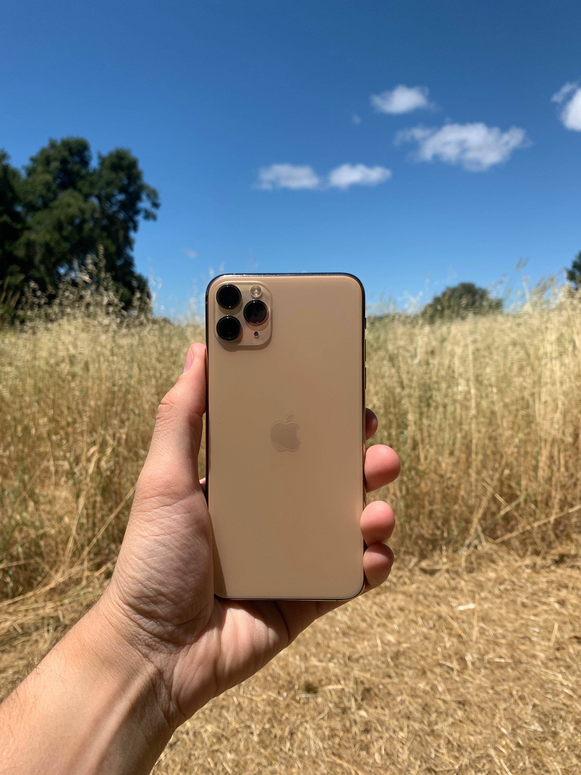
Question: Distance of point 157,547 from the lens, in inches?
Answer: I'd estimate 10 in.

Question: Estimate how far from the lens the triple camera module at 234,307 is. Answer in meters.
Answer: 0.27 m from the camera.

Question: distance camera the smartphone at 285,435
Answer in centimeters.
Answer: Maybe 27 cm.

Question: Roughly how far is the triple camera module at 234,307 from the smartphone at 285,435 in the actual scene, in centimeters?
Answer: It comes to 7 cm.

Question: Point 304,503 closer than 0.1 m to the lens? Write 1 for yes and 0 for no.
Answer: 0

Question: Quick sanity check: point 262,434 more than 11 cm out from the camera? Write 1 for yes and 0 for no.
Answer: 1

